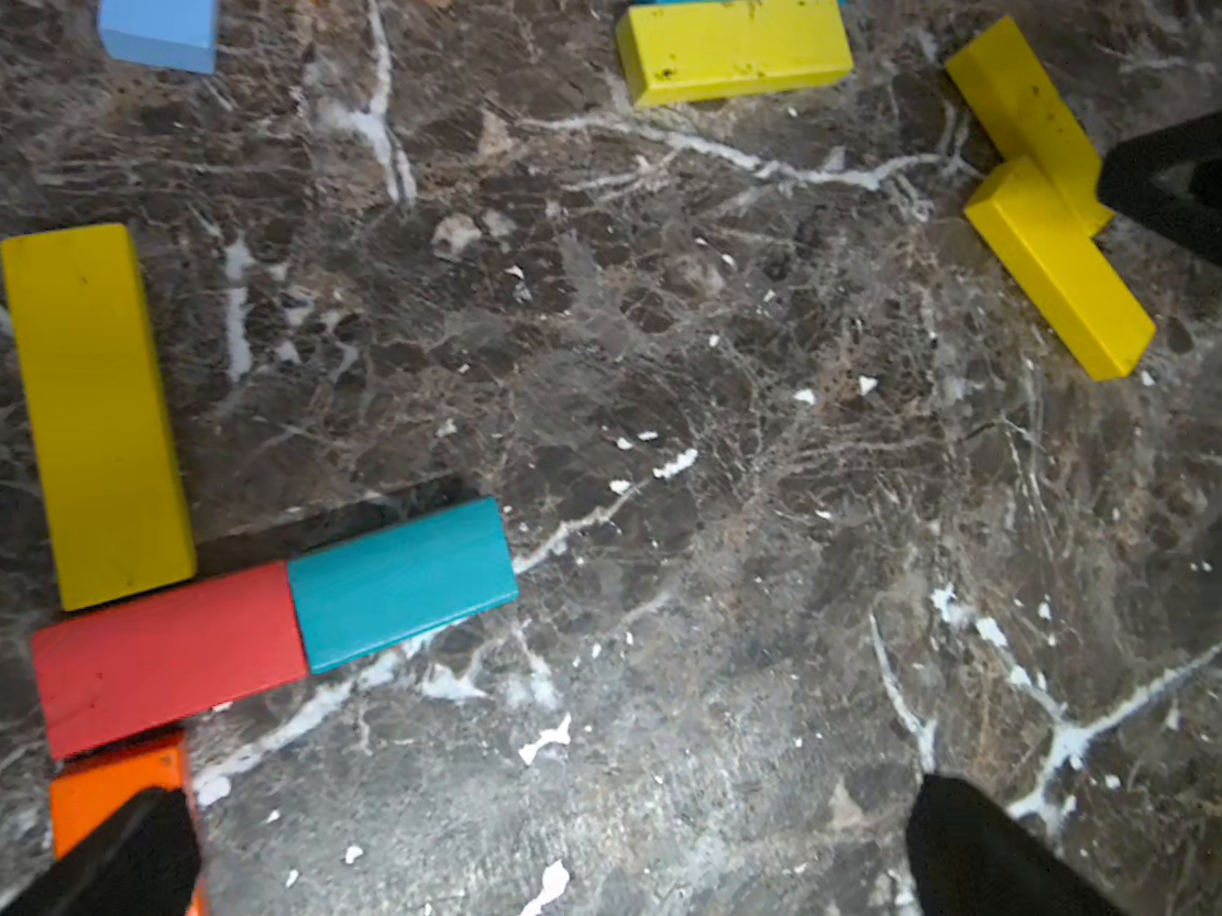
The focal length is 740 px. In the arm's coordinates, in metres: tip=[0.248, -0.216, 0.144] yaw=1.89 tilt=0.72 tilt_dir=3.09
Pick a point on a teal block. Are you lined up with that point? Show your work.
Teal block: pixel (395, 585)
Spot straight below the gripper: (407, 665)
Error right in the picture ≈ -0.006 m
Error up in the picture ≈ 0.022 m
Picture right, in the arm's axes = (cos(yaw), sin(yaw)) = (cos(1.89), sin(1.89)) = (-0.314, 0.949)
Picture up, in the arm's axes = (-sin(yaw), cos(yaw)) = (-0.949, -0.314)
Move = error right * picture right + error up * picture up = -0.006 * (-0.314, 0.949) + 0.022 * (-0.949, -0.314) = (-0.019, -0.013) m
New position = tip + move = (0.248, -0.216) + (-0.019, -0.013) = (0.229, -0.229) m
Distance to move = sqrt((-0.019)^2 + (-0.013)^2) = 0.023 m
Lined up (within 0.02 m)? 0.023 >= 0.02, so no
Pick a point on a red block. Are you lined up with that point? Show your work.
Red block: pixel (145, 663)
Spot straight below the gripper: (407, 665)
Error right in the picture ≈ -0.067 m
Error up in the picture ≈ 0.005 m
Picture right, in the arm's axes = (cos(yaw), sin(yaw)) = (cos(1.89), sin(1.89)) = (-0.314, 0.949)
Picture up, in the arm's axes = (-sin(yaw), cos(yaw)) = (-0.949, -0.314)
Move = error right * picture right + error up * picture up = -0.067 * (-0.314, 0.949) + 0.005 * (-0.949, -0.314) = (0.016, -0.065) m
New position = tip + move = (0.248, -0.216) + (0.016, -0.065) = (0.264, -0.281) m
Distance to move = sqrt(0.016^2 + (-0.065)^2) = 0.067 m
Lined up (within 0.02 m)? 0.067 >= 0.02, so no
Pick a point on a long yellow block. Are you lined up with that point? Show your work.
Long yellow block: pixel (1025, 218)
Spot straight below the gripper: (407, 665)
Error right in the picture ≈ 0.239 m
Error up in the picture ≈ 0.154 m
Picture right, in the arm's axes = (cos(yaw), sin(yaw)) = (cos(1.89), sin(1.89)) = (-0.314, 0.949)
Picture up, in the arm's axes = (-sin(yaw), cos(yaw)) = (-0.949, -0.314)
Move = error right * picture right + error up * picture up = 0.239 * (-0.314, 0.949) + 0.154 * (-0.949, -0.314) = (-0.221, 0.178) m
New position = tip + move = (0.248, -0.216) + (-0.221, 0.178) = (0.027, -0.038) m
Distance to move = sqrt((-0.221)^2 + 0.178^2) = 0.284 m
Lined up (within 0.02 m)? 0.284 >= 0.02, so no
